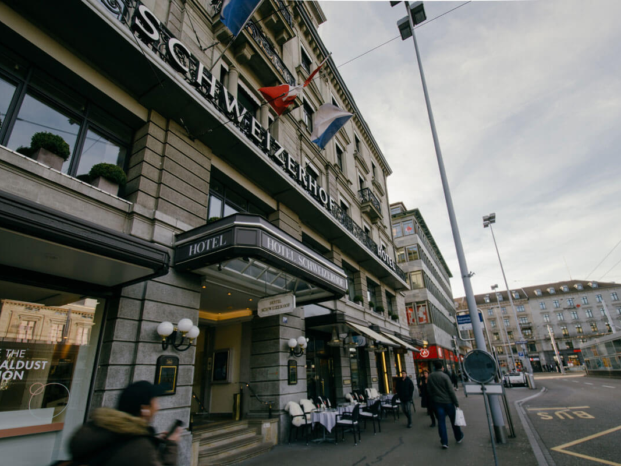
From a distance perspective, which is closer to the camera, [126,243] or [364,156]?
[126,243]

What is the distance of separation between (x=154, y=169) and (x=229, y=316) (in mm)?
6372

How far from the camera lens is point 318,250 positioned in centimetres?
1595

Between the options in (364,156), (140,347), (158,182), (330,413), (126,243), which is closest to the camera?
(126,243)

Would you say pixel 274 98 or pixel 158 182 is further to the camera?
pixel 274 98

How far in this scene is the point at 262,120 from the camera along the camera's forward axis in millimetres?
13592

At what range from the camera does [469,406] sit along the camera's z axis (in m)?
17.0

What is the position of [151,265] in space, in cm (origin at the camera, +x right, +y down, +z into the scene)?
(-288, 59, 581)

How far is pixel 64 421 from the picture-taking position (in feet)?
18.6

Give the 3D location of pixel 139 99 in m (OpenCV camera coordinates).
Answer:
(-4.24, -3.31, 7.95)

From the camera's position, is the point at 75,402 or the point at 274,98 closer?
the point at 75,402

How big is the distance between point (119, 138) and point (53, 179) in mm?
2387

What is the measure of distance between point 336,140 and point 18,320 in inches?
766

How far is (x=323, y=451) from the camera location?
8529mm

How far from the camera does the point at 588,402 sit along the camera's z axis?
1559cm

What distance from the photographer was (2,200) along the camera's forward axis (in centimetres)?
402

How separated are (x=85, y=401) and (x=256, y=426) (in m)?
5.15

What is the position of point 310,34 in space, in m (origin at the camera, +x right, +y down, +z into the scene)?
(-0.01, -12.31, 20.33)

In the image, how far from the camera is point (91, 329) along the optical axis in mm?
6391

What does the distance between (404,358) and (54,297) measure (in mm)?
24737

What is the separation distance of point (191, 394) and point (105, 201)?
14.9 feet

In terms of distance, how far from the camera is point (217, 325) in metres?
12.5

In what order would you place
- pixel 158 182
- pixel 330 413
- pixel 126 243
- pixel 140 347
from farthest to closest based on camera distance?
pixel 330 413 > pixel 158 182 > pixel 140 347 > pixel 126 243
